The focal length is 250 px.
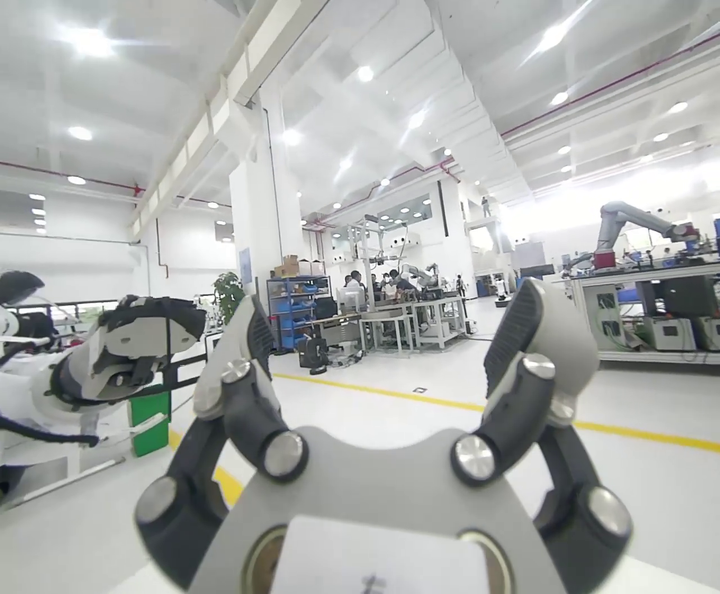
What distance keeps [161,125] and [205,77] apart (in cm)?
146.2

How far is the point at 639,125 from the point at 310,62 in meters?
6.681

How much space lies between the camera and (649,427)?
1.515 metres

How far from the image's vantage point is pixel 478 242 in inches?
271.19

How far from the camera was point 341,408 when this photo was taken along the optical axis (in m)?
2.409

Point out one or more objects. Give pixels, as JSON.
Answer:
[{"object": "zip tie", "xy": [167, 349]}]

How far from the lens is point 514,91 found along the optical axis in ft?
15.542

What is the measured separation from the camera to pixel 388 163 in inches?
257.21

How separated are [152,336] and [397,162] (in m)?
7.028

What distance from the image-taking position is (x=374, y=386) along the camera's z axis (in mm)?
2838

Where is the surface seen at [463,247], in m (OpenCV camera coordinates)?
(2.220, -0.816, 6.767)

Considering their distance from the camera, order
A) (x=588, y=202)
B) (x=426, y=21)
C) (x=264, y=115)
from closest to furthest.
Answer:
(x=426, y=21), (x=264, y=115), (x=588, y=202)

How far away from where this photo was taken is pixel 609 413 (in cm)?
171.9

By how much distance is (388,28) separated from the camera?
3599 mm

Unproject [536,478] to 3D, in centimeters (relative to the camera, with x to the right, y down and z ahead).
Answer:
(75.9, 98.5, 123.0)

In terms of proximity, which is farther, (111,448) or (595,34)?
(595,34)

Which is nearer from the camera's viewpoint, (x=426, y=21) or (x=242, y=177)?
(x=426, y=21)

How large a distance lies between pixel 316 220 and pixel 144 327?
25.409ft
